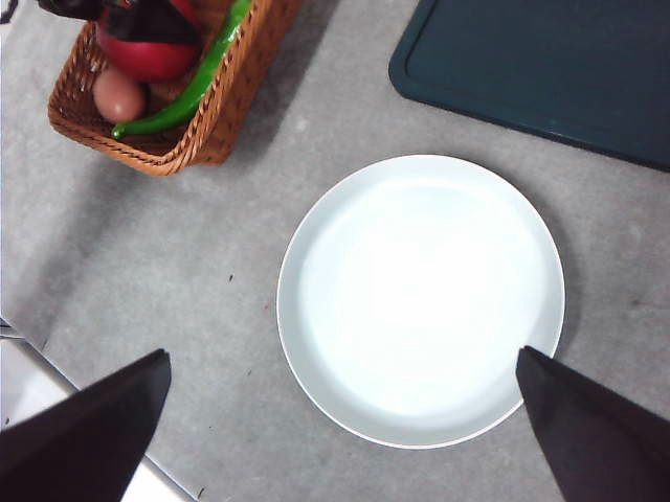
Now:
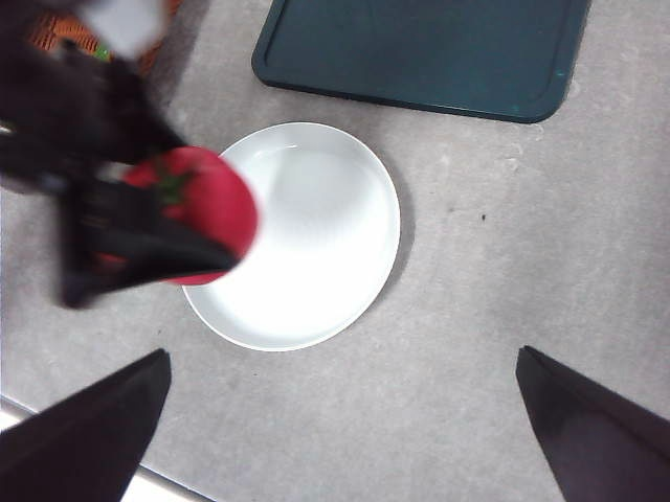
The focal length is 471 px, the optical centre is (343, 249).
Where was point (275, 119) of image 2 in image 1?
[411, 142]
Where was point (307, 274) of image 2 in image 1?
[426, 348]
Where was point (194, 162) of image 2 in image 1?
moved
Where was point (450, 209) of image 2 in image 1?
[635, 302]
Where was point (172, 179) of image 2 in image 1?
moved
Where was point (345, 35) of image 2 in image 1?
[515, 42]
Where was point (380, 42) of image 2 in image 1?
[562, 56]
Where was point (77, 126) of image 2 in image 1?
moved
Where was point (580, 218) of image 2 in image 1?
out of view
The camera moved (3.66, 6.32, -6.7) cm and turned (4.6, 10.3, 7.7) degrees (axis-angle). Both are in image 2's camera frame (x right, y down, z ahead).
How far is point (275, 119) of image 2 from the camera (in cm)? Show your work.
Same point in image 1: (411, 142)
Lens distortion: small
Corrected for the turn = (411, 142) rotated by (-4.6, -10.3, -7.7) degrees = (314, 179)
Parallax in y = 179 - 119 = 60 px
Pixels from centre = 179 - 249 = -70 px
Depth = (focal length * move down - pixels from centre * move ahead) / parallax = (471 * 6.32 - (-70) * (-6.7)) / 60 = (2976.72 - 469) / 60 = 2507.72 / 60 = 41.8 cm
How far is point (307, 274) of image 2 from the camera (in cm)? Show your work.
Same point in image 1: (426, 348)
Lens distortion: small
Corrected for the turn = (426, 348) rotated by (-4.6, -10.3, -7.7) degrees = (356, 380)
Parallax in y = 380 - 274 = 106 px
Pixels from centre = 380 - 249 = 131 px
Depth = (focal length * move down - pixels from centre * move ahead) / parallax = (471 * 6.32 - 131 * (-6.7)) / 106 = (2976.72 - (-877.7)) / 106 = 3854.42 / 106 = 36.4 cm
